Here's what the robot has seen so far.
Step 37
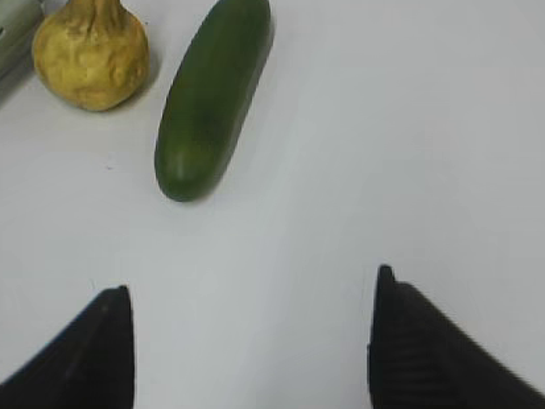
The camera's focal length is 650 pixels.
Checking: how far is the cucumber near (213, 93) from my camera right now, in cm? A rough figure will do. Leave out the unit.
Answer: 40
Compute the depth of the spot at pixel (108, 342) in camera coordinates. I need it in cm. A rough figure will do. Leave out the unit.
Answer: 10
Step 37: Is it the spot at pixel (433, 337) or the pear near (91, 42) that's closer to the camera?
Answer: spot at pixel (433, 337)
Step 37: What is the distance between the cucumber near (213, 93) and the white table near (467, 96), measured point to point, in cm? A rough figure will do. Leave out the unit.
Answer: 18
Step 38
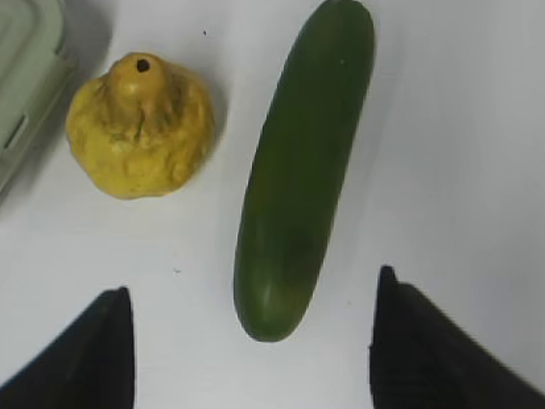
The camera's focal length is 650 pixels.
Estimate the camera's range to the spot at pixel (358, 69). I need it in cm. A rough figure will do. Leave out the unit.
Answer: 32
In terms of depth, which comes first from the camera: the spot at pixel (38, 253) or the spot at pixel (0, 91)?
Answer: spot at pixel (0, 91)
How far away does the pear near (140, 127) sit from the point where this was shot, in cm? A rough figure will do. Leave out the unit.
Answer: 29
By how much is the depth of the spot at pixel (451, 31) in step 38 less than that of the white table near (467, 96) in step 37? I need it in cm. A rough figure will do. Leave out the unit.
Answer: 9
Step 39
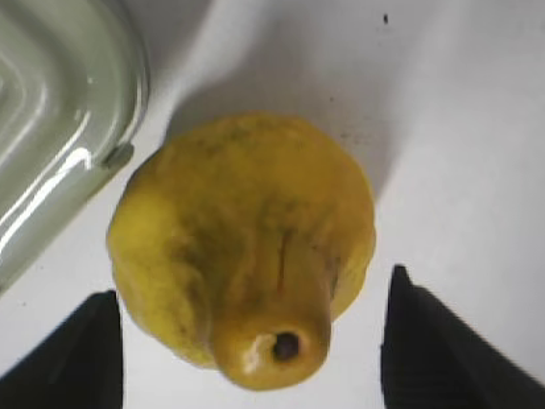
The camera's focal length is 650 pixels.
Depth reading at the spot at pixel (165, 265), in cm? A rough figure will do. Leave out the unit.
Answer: 15
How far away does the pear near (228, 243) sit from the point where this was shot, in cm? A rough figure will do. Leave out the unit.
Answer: 14
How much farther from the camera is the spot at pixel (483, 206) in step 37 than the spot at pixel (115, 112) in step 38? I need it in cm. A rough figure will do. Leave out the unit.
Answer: 12
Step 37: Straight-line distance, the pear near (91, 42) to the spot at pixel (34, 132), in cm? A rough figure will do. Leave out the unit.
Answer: 8
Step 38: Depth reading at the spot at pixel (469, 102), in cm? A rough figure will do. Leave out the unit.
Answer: 35
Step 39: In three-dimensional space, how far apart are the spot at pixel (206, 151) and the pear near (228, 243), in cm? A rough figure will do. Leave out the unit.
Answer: 3
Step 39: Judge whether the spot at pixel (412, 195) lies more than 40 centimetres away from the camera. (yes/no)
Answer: no
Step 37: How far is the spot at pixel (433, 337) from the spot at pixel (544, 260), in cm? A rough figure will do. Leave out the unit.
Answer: 31
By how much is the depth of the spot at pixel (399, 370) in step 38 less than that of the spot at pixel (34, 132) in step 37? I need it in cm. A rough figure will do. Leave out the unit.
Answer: 32
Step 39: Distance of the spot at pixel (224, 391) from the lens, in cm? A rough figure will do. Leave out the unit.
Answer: 24
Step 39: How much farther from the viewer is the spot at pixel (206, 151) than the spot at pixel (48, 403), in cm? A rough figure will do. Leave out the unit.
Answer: 8
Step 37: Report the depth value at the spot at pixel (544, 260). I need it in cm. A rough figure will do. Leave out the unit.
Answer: 37
